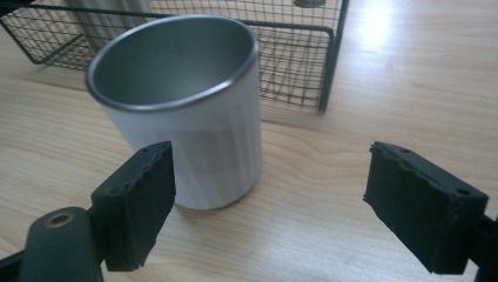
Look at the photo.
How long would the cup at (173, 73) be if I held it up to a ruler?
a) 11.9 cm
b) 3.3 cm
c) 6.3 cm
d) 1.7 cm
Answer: a)
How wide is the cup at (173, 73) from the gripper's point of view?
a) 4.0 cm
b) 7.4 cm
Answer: b)
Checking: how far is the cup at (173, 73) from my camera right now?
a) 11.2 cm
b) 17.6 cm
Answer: b)
